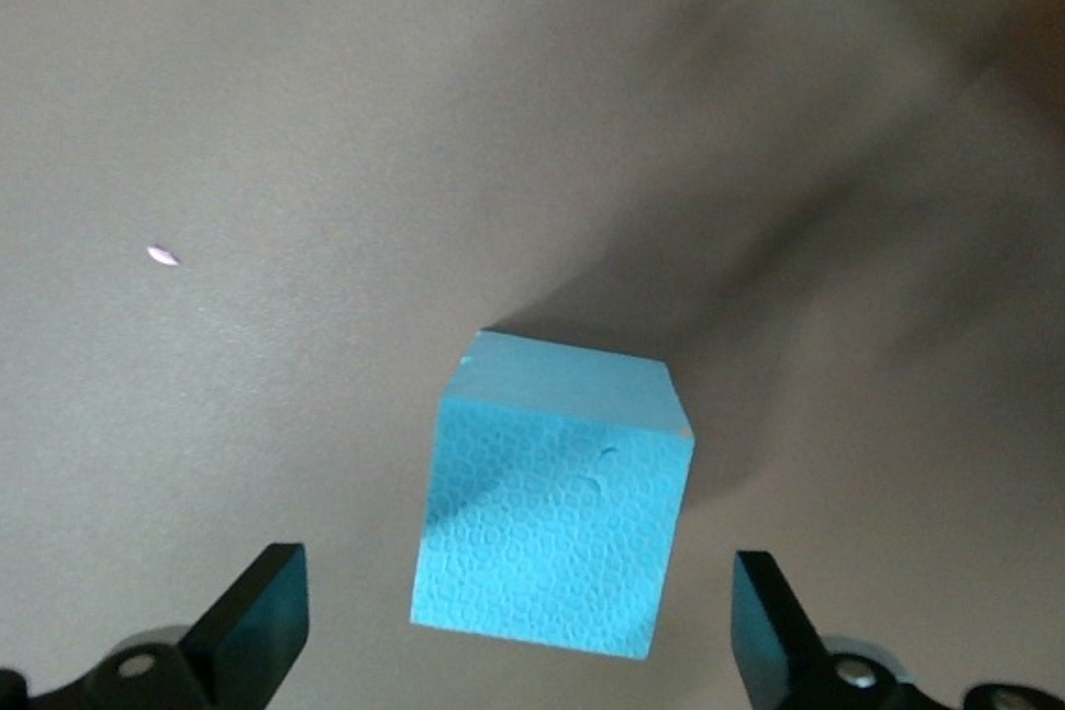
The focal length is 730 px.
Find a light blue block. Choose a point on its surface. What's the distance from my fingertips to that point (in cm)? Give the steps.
Where the fingertips would meet: at (520, 586), depth ≈ 16.4 cm
Light blue block: at (563, 440), depth ≈ 16.3 cm
Ahead = object depth - fingertip depth = 16.3 - 16.4 = -0.1 cm
Right of the fingertips ≈ 1.0 cm
Down from the fingertips ≈ -3.4 cm
Straight-line distance = sqrt(ahead^2 + right^2 + down^2) = sqrt((-0.1)^2 + 1.0^2 + (-3.4)^2) = 3.5 cm
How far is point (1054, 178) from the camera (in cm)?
20.8
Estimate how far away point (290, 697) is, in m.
0.249
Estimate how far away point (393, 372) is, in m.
0.223
